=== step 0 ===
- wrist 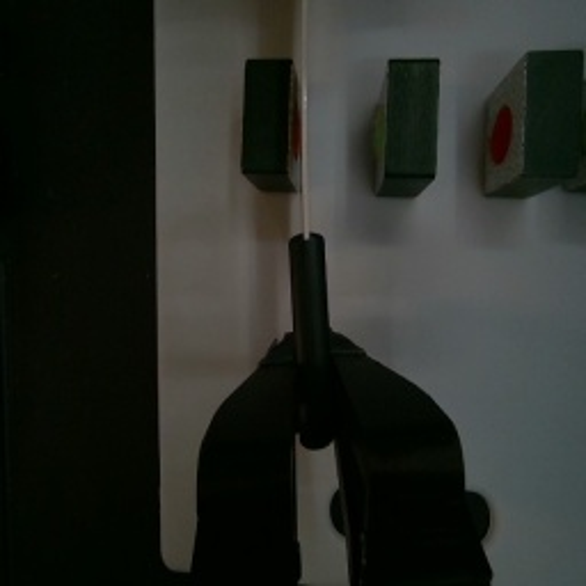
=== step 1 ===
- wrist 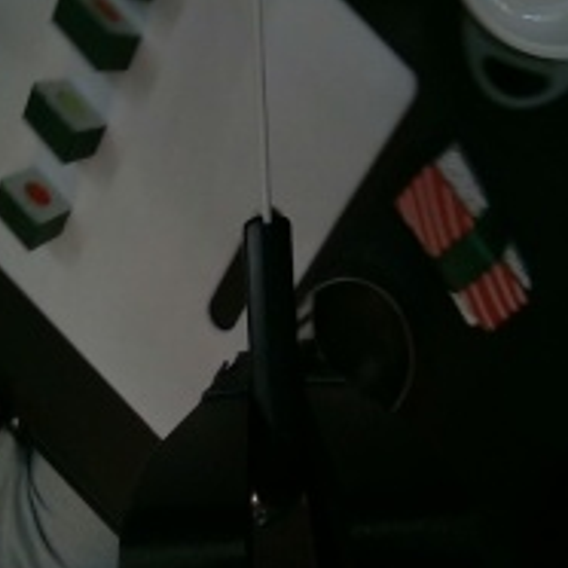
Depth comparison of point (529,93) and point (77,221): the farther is point (77,221).
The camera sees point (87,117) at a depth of 12.5 in.
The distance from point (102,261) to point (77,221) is 1.1 in.
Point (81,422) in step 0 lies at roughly 8.3 in from the camera.
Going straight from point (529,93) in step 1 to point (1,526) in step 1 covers 27.6 in.
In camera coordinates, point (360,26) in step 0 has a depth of 7.9 in.
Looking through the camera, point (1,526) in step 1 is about 24.2 in away.
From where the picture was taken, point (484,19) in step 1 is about 8.7 in away.
